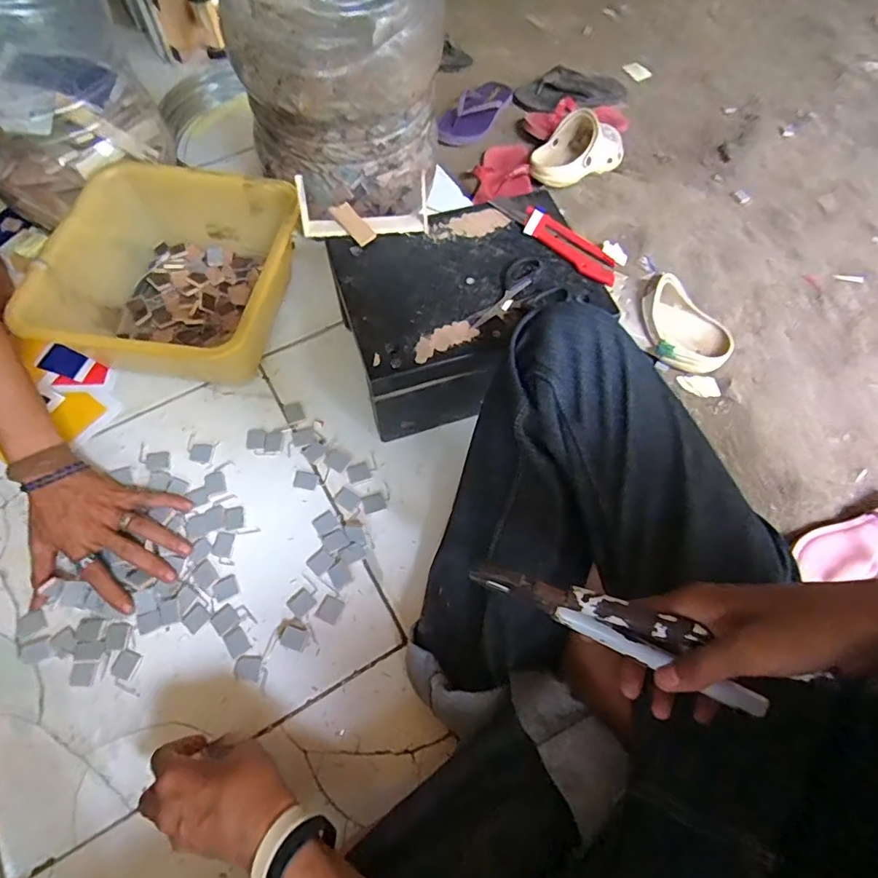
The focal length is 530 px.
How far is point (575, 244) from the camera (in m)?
0.59
